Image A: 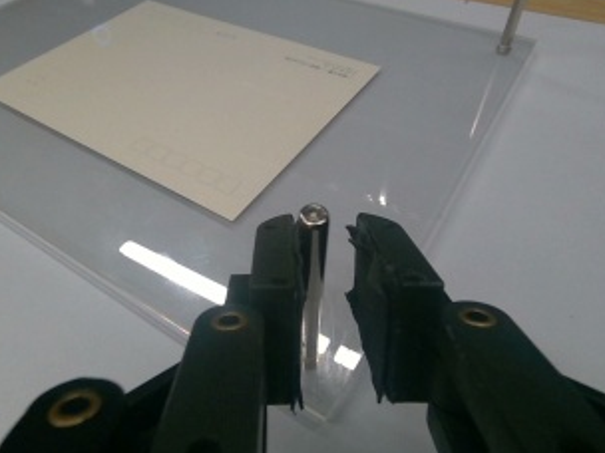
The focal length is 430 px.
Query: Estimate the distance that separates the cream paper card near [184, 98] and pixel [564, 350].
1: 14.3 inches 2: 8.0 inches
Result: 2
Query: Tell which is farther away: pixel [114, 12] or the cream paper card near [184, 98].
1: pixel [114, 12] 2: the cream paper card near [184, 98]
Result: 1
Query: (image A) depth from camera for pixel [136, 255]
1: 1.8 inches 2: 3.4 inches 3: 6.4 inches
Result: 3
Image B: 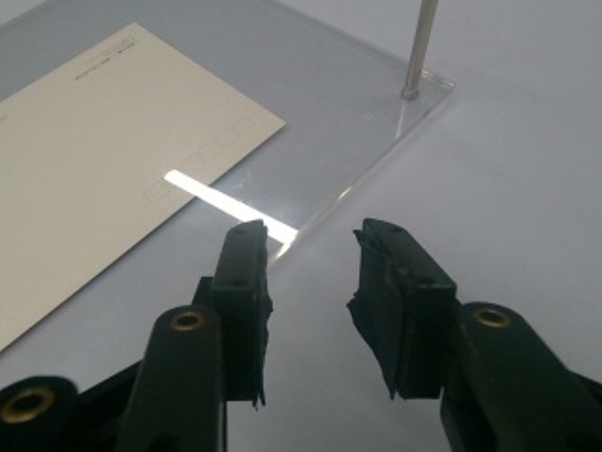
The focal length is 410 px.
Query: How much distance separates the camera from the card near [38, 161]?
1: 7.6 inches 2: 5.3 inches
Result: 1
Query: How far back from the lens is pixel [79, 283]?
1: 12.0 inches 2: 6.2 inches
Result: 2
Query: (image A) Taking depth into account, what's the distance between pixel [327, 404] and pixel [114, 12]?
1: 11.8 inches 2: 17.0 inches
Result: 1
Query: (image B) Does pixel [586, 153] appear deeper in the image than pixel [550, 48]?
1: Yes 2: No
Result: 2
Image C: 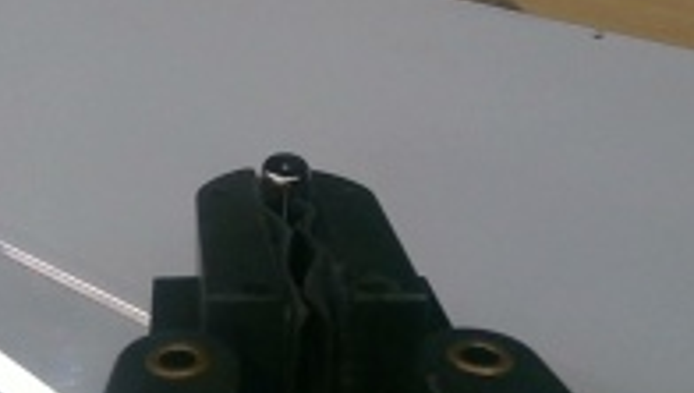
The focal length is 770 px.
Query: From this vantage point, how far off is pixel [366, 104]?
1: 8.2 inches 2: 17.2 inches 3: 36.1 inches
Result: 1
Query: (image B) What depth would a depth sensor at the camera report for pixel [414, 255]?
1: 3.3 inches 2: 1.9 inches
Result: 1
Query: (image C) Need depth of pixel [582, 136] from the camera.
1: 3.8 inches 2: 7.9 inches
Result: 2
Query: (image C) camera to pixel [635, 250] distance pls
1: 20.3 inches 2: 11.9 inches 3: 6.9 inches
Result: 3
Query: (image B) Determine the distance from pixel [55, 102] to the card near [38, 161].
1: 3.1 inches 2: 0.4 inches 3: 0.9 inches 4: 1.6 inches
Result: 4
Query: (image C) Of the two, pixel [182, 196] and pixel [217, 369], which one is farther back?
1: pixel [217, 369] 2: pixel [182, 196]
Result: 2
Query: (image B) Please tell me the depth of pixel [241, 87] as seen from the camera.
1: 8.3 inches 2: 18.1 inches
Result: 1
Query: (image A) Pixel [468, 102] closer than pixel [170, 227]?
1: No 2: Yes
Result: 1
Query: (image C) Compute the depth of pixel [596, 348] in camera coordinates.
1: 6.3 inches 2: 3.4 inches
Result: 1
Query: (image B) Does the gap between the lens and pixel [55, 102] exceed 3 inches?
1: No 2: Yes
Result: 2
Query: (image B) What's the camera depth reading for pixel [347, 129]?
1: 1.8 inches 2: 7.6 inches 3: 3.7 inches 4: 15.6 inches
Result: 2
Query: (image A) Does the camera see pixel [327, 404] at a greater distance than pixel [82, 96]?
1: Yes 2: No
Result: 2
